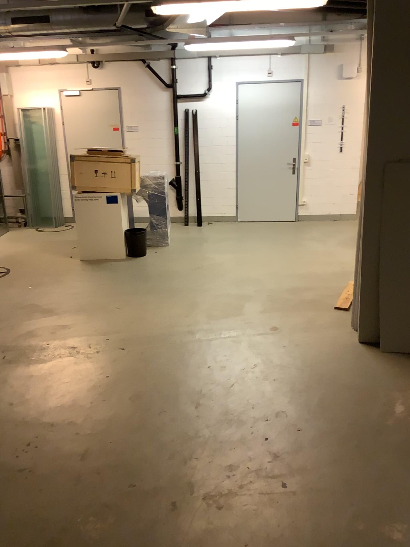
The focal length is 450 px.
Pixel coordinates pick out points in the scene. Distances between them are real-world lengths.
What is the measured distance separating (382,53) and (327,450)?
2644mm

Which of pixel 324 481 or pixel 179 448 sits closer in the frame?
pixel 324 481

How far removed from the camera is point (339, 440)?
2.43 metres

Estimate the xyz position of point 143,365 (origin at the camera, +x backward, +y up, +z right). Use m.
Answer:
(-3.30, -0.71, -0.44)

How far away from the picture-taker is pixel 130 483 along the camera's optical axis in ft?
7.21

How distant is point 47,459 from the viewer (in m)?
2.38

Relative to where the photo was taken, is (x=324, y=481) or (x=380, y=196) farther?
(x=380, y=196)

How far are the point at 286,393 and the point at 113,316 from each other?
1.90m

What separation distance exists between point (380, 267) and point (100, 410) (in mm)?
2231

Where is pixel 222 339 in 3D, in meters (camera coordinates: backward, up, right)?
(-3.66, -0.58, 0.14)

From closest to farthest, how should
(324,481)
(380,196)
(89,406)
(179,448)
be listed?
(324,481), (179,448), (89,406), (380,196)

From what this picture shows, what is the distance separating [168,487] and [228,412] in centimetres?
66

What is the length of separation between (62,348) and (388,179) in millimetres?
2789

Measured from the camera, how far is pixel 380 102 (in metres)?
3.21

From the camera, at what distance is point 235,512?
2.00 m

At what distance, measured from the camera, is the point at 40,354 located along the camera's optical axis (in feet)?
11.4

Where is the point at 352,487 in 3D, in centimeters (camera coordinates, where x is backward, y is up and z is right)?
(-212, -103, 69)

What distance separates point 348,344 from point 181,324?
1389 mm

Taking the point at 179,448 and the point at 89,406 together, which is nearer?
the point at 179,448

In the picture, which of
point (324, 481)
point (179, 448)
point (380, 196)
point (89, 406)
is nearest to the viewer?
point (324, 481)

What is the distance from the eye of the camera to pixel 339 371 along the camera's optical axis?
310 centimetres

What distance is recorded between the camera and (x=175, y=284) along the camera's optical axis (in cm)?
497

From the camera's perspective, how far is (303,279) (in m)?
4.93
